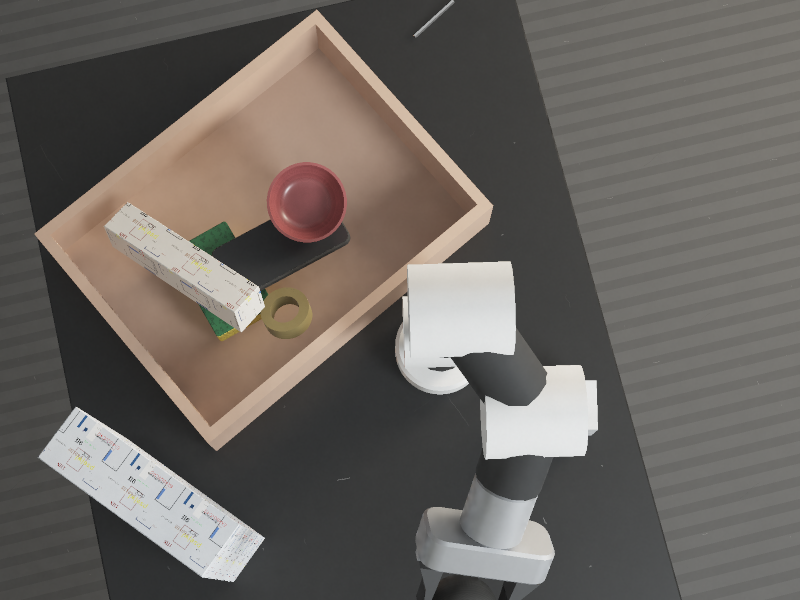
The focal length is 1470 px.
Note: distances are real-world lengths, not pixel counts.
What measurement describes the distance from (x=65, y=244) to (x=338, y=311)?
0.316m

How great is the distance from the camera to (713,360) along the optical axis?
2.590m

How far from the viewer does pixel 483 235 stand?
1669 mm

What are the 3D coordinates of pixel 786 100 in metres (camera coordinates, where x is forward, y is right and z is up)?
(2.690, 0.709, 0.366)

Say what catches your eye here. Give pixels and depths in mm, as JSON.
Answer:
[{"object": "bowl", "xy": [306, 202], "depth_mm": 1613}]

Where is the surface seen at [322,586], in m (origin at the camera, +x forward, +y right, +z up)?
(1.588, -0.084, -0.311)

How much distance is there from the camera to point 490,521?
123.4 centimetres

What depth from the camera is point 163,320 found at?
1.645 m

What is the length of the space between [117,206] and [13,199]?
1052mm

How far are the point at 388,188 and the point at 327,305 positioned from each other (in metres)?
0.153

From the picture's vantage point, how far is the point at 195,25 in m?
2.714

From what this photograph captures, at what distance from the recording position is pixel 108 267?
5.436 feet

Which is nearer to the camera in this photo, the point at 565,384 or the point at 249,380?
the point at 565,384

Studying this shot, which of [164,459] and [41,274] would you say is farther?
[41,274]

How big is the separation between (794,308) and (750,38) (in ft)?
1.683

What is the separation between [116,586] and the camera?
1587 mm

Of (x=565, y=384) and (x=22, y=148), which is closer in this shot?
(x=565, y=384)

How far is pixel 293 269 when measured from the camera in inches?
62.87
